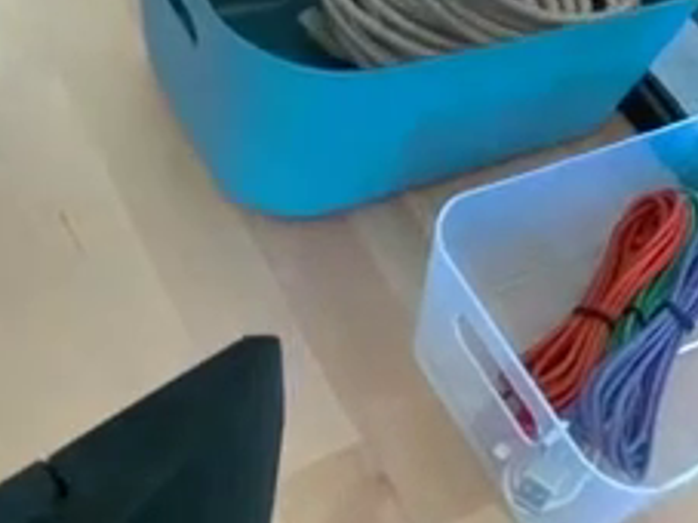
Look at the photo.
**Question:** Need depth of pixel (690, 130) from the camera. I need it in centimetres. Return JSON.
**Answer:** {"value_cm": 46.9}

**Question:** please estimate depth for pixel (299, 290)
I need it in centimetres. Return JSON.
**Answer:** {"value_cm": 46.0}

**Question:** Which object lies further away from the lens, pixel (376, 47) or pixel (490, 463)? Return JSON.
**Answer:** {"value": "pixel (376, 47)"}

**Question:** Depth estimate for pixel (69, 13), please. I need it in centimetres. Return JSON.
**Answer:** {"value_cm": 53.4}

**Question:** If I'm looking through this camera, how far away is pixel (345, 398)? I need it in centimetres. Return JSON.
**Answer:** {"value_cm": 43.3}

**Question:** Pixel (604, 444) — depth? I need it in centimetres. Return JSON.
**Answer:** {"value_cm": 38.7}

